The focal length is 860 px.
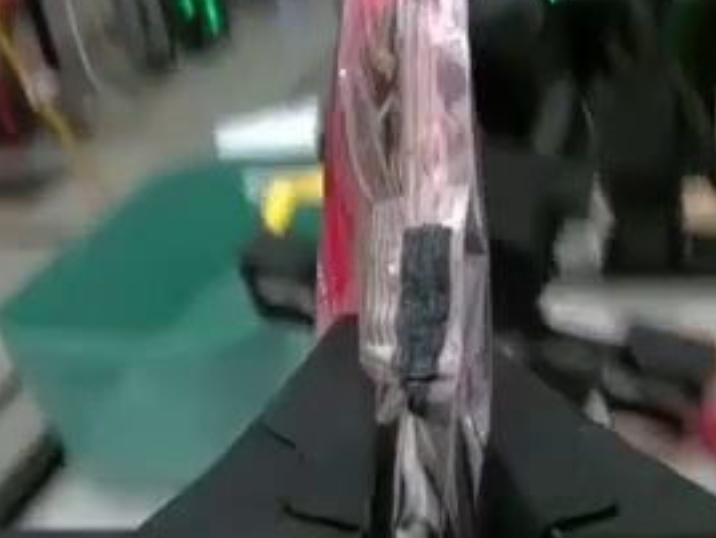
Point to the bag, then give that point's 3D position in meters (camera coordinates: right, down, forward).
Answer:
(403, 355), at (0.004, 0.008, 0.078)

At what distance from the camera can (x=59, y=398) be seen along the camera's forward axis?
1.544ft

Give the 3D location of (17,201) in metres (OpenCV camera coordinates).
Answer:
(-1.362, -0.272, 3.377)

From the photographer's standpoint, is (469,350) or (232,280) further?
(232,280)

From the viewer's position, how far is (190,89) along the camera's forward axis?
4286mm

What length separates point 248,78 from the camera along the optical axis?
14.158 ft

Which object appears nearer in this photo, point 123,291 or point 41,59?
point 123,291

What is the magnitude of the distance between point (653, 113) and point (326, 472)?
564 mm

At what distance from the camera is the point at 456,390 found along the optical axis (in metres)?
0.077

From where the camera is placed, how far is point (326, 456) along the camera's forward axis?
0.070 metres

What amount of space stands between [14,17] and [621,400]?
454.9cm

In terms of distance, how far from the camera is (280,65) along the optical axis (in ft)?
14.452

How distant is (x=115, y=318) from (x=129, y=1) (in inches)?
175.90

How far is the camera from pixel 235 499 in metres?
0.064

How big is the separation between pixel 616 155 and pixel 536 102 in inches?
11.50

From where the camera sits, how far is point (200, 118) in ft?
12.741

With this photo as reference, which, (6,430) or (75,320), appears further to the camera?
(6,430)

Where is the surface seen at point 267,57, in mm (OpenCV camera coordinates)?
(-493, -1148, 4601)
